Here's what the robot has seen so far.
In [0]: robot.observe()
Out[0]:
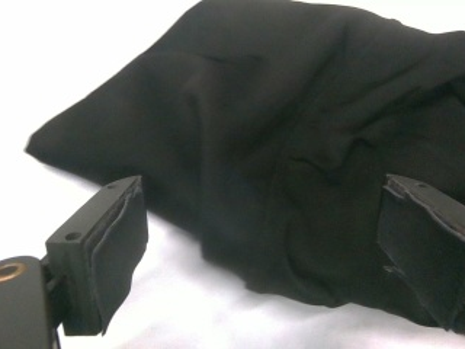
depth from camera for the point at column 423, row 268 approximately 78 mm
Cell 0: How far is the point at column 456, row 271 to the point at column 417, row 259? approximately 12 mm
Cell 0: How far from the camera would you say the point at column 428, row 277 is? approximately 76 mm
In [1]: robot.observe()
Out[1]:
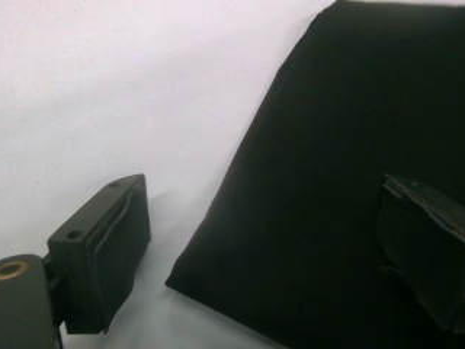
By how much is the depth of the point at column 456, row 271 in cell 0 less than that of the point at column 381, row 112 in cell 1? 56 mm
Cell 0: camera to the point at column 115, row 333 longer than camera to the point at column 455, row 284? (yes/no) yes
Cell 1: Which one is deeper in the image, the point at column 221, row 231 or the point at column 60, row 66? the point at column 60, row 66
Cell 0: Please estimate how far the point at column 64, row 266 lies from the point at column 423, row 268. approximately 83 mm
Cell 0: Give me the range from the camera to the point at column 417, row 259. approximately 80 mm
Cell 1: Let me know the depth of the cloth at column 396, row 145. approximately 115 mm
